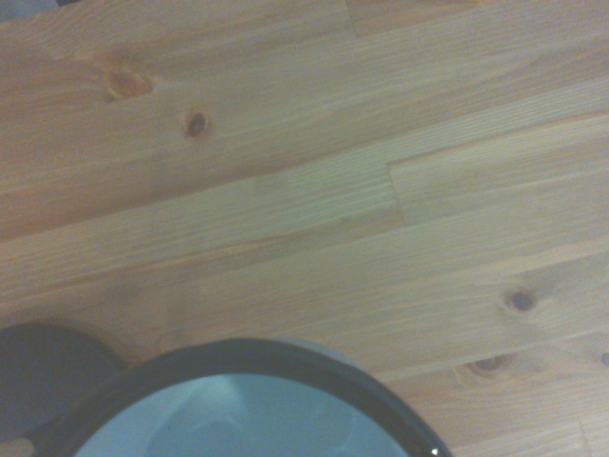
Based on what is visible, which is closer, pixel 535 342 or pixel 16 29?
pixel 535 342

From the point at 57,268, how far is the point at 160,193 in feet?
0.28

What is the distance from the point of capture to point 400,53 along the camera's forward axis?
16.03 inches

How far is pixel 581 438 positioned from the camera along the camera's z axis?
353 millimetres

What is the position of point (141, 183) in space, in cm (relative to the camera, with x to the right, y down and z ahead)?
(-11.4, -3.1, 40.5)

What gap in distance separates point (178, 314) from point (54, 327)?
0.08 metres

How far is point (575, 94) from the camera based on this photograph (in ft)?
1.29

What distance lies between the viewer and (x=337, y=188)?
0.39 m

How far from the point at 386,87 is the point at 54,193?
244 millimetres

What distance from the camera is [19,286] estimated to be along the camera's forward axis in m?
0.40

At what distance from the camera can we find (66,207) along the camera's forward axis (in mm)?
406

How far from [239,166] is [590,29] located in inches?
10.23

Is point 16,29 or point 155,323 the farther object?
point 16,29

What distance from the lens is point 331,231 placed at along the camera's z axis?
388 millimetres

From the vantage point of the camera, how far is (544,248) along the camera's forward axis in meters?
0.38

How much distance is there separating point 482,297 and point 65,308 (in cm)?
27.7

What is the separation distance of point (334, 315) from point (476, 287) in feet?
0.31

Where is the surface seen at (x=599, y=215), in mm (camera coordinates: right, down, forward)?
(191, -8, 376)

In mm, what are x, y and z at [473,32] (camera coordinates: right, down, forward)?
(118, -137, 406)

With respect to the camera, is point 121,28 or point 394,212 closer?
point 394,212

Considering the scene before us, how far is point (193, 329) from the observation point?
0.38 meters
